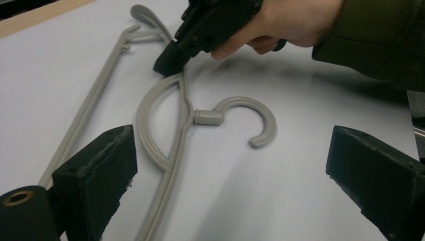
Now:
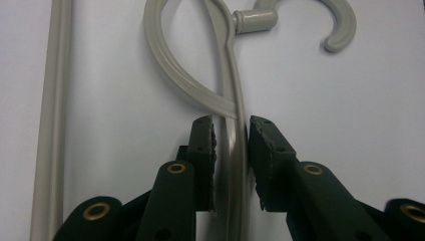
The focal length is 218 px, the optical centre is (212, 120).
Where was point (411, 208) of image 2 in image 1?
on the gripper
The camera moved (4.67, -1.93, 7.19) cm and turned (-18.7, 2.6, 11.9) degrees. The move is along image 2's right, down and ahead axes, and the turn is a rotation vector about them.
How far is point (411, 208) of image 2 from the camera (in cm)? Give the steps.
Same point in image 1: it moves with the camera, so can't triangulate
Estimated depth ≈ 5.8 cm
